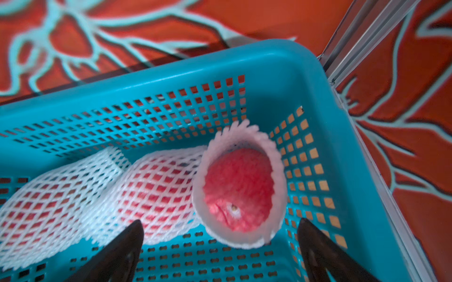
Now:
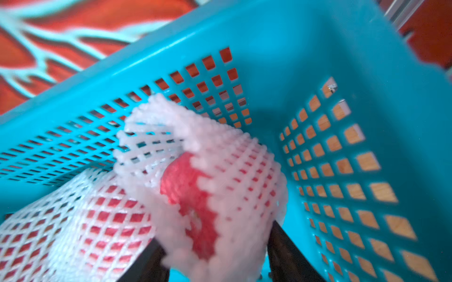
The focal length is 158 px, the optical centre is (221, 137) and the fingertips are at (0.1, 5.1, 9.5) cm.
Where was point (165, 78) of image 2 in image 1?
[197, 86]
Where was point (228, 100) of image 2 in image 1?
[234, 107]
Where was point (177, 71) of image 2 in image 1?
[207, 83]
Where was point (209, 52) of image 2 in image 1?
[231, 76]
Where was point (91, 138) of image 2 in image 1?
[123, 120]
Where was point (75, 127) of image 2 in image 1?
[116, 110]
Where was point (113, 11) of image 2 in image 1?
[161, 31]
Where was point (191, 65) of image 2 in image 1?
[217, 81]
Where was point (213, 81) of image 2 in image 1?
[228, 93]
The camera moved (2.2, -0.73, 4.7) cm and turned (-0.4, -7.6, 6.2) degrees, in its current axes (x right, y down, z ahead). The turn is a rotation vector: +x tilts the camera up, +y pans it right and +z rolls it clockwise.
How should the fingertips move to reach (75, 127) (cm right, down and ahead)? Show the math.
Same point in image 1: (116, 110)
Lens distortion: small
Without the rotation = (116, 110) rotated by (0.4, 7.6, -6.2) degrees = (142, 120)
Shift in x = 142 - 75 = 67 px
Pixels from centre = 142 - 221 = -79 px
Depth = (focal length * move right - pixels from centre * move ahead) / shift = (158 * 2.2 - (-79) * 4.7) / 67 = (347.6 - (-371.3)) / 67 = 718.9 / 67 = 10.7 cm
Right of the camera = (x - centre x) * depth / focal length = (75 - 221) * 10.7 / 158 = -9.9 cm
Down from the camera = (y - centre y) * depth / focal length = (127 - 137) * 10.7 / 158 = -0.7 cm
From the fingertips = (right, down, depth) - fingertips = (-9.9, -0.7, 10.7) - (0.1, 5.1, 9.5) = (-10.0, -5.8, 1.2) cm
Would closing now pinch that exact spot? no
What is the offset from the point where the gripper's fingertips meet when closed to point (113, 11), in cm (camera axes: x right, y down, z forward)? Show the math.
Same point in image 1: (161, 31)
Lens distortion: small
Without the rotation = (161, 31) rotated by (0.4, 7.6, -6.2) degrees = (173, 40)
Shift in x = 173 - 113 = 60 px
Pixels from centre = 173 - 221 = -48 px
Depth = (focal length * move right - pixels from centre * move ahead) / shift = (158 * 2.2 - (-48) * 4.7) / 60 = (347.6 - (-225.6)) / 60 = 573.2 / 60 = 9.6 cm
Right of the camera ≈ -6.5 cm
Down from the camera ≈ -7.1 cm
From the fingertips = (right, down, depth) - fingertips = (-6.5, -7.1, 9.6) - (0.1, 5.1, 9.5) = (-6.6, -12.2, 0.1) cm
Would closing now pinch that exact spot? no
